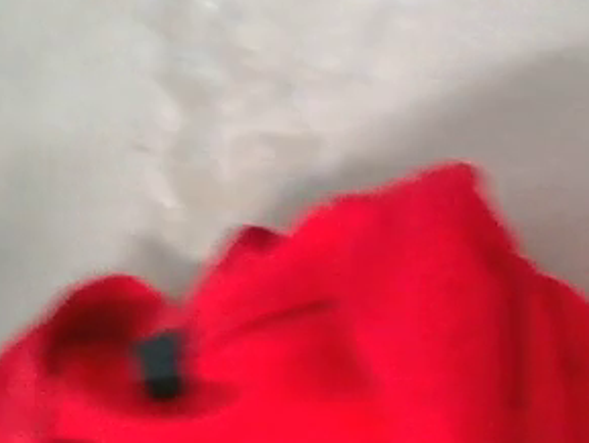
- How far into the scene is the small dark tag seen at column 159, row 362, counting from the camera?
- approximately 21.1 cm
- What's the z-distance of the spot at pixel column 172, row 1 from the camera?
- approximately 29.8 cm
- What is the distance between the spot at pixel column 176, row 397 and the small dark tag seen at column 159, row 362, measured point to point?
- approximately 1.0 cm
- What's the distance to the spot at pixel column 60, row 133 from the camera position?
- approximately 34.8 cm
